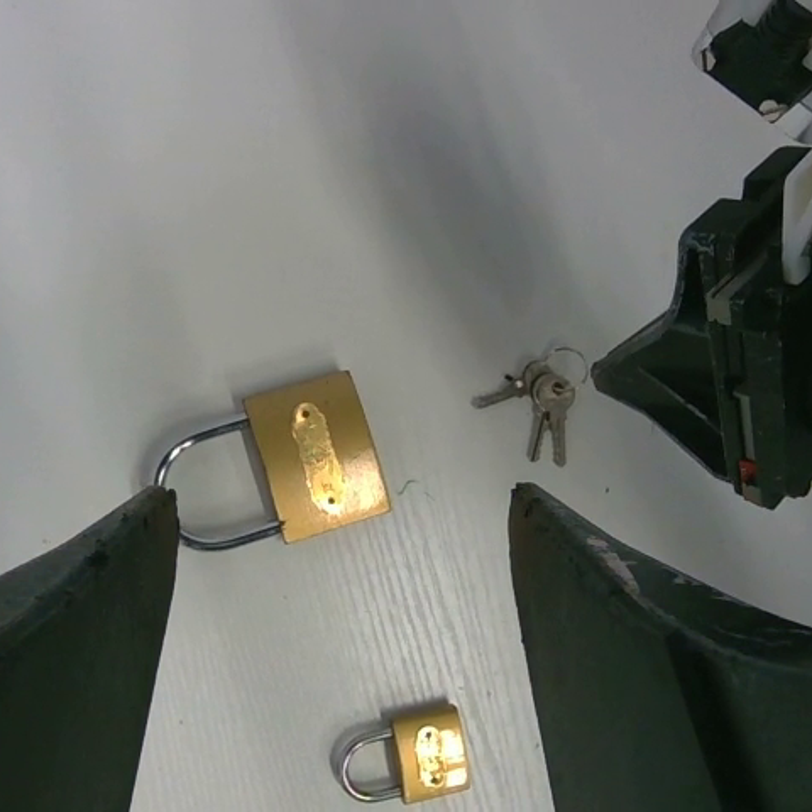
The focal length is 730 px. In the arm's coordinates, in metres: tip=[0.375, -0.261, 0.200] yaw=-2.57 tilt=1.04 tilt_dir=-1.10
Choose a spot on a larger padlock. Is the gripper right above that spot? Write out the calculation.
Larger padlock: pixel (301, 418)
Going straight down, the gripper lands at: (275, 510)
Gap right in the picture ~ 0.011 m
Gap up in the picture ~ 0.039 m
Picture right, in the arm's axes = (cos(yaw), sin(yaw)) = (cos(-2.57), sin(-2.57)) = (-0.841, -0.541)
Picture up, in the arm's axes = (-sin(yaw), cos(yaw)) = (0.541, -0.841)
Move = gap right * picture right + gap up * picture up = 0.011 * (-0.841, -0.541) + 0.039 * (0.541, -0.841) = (0.012, -0.039) m
Target = tip + move = (0.375, -0.261) + (0.012, -0.039) = (0.387, -0.300) m
Length of the move = sqrt(0.012**2 + (-0.039)**2) = 0.041 m
Lined up (within 0.02 m)? 0.041 >= 0.02, so no
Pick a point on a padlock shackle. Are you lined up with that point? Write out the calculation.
Padlock shackle: pixel (237, 422)
Going straight down, the gripper lands at: (275, 510)
Gap right in the picture ~ -0.016 m
Gap up in the picture ~ 0.039 m
Picture right, in the arm's axes = (cos(yaw), sin(yaw)) = (cos(-2.57), sin(-2.57)) = (-0.841, -0.541)
Picture up, in the arm's axes = (-sin(yaw), cos(yaw)) = (0.541, -0.841)
Move = gap right * picture right + gap up * picture up = -0.016 * (-0.841, -0.541) + 0.039 * (0.541, -0.841) = (0.035, -0.024) m
Target = tip + move = (0.375, -0.261) + (0.035, -0.024) = (0.410, -0.285) m
Length of the move = sqrt(0.035**2 + (-0.024)**2) = 0.042 m
Lined up (within 0.02 m)? 0.042 >= 0.02, so no
